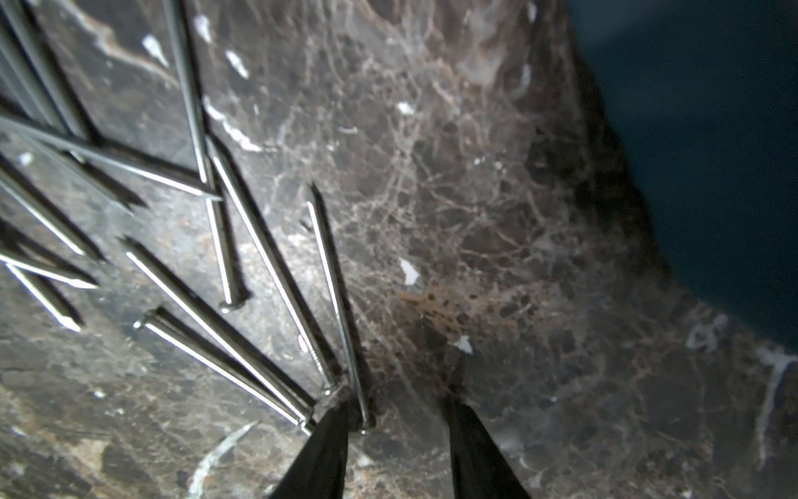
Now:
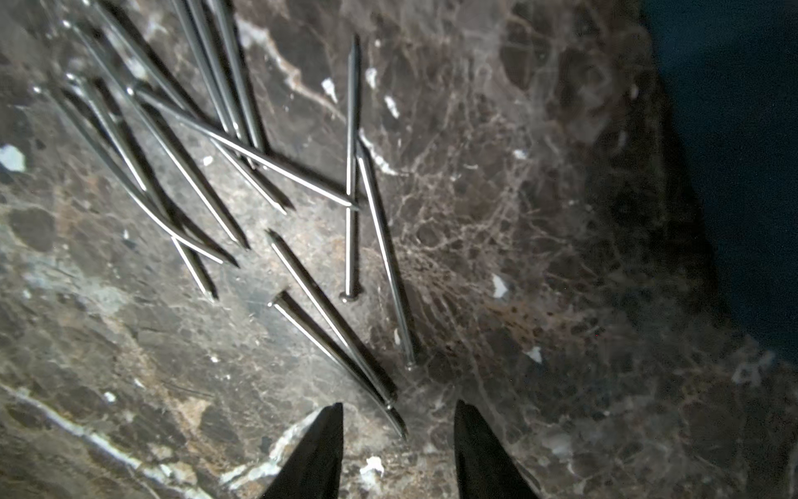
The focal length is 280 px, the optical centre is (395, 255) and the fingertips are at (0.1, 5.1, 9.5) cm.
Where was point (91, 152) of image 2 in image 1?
out of view
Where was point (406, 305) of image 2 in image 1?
[305, 306]
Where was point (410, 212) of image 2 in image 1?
[288, 195]
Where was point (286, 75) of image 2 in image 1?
[95, 36]
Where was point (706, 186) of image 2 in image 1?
[628, 122]
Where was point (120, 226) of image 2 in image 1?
out of view
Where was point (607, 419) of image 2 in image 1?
[555, 405]
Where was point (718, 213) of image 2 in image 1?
[646, 153]
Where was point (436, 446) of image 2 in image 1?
[372, 457]
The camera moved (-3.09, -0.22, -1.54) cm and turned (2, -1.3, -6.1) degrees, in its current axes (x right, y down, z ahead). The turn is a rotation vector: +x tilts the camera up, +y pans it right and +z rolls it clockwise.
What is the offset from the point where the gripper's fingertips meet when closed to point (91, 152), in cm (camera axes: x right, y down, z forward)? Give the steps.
In image 1: out of view, so can't triangulate
Depth by eye ≈ 9.3 cm
Right of the camera ≈ -10.2 cm
Down from the camera ≈ -3.2 cm
Offset = (right, down, depth) − fingertips = (-10.2, -3.2, 9.3) − (0.1, 5.1, 9.5) = (-10.3, -8.3, -0.2) cm
If I closed now, would that point be between the fingertips? no
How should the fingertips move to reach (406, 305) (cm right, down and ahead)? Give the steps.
In image 1: (305, 306)
Lens distortion: small
With the camera's turn undone = (305, 306) rotated by (-2, 1.3, 6.1) degrees = (306, 306)
Shift in x = 306 − 406 = -100 px
Pixels from centre = 306 − 395 = -89 px
Depth = (focal length × move right − pixels from centre × move ahead) ÷ shift = (280 × (-3.09) − (-89) × (-1.54)) ÷ (-100) = (-865.2 − 137.06) ÷ (-100) = -1002.26 ÷ (-100) = 10.0 cm
Right of the camera = (x − centre x) × depth ÷ focal length = (406 − 395) × 10.0 ÷ 280 = 0.4 cm
Down from the camera = (y − centre y) × depth ÷ focal length = (305 − 255) × 10.0 ÷ 280 = 1.8 cm
Offset = (right, down, depth) − fingertips = (0.4, 1.8, 10.0) − (0.1, 5.1, 9.5) = (0.3, -3.3, 0.5) cm
If I closed now, would that point be between the fingertips? no
